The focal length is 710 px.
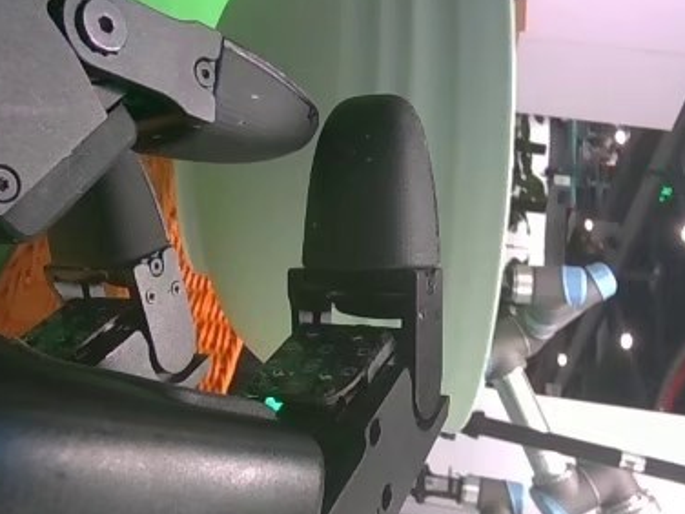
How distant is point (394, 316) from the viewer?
0.392 ft

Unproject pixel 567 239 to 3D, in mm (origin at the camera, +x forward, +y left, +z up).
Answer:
(5463, -1727, 129)

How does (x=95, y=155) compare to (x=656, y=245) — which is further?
(x=656, y=245)

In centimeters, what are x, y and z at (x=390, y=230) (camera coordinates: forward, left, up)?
(11.8, -0.8, 0.4)

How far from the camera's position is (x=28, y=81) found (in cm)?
8.1

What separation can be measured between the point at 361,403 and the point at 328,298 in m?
0.022

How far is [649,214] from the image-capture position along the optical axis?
17.580 ft

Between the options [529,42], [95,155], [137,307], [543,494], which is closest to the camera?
[95,155]

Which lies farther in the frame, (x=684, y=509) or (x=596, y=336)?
(x=596, y=336)

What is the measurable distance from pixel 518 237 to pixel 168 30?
5.002 meters

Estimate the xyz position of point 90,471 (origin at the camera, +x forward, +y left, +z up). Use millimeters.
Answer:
(60, 22, -18)

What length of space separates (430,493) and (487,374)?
1.045 ft

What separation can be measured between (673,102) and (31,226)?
2.951 metres

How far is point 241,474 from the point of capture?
72 mm

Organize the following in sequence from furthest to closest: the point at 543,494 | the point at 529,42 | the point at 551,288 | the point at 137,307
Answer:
the point at 529,42 → the point at 543,494 → the point at 551,288 → the point at 137,307

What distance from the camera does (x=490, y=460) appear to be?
72.58 inches

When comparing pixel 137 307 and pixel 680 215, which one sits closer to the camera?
pixel 137 307

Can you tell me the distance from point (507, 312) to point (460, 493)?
1.256 feet

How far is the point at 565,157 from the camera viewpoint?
17.796ft

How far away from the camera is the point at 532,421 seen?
159.8cm

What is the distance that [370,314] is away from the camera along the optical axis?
0.123 metres

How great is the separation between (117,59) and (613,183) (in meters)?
5.716

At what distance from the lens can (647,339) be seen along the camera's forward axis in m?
5.367
